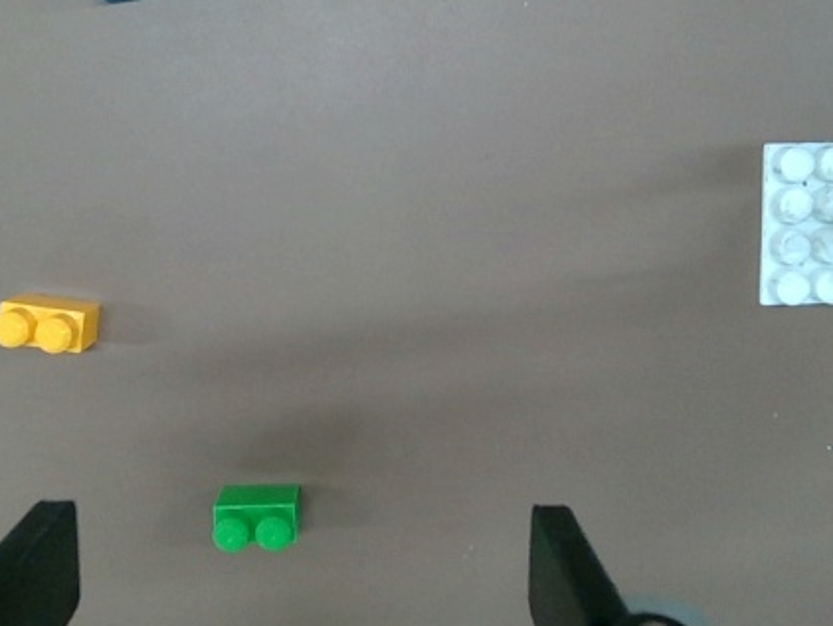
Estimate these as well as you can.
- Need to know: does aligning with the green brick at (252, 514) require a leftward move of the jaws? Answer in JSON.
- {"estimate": true}
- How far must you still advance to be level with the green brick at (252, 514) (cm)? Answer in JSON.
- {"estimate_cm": 40.2}
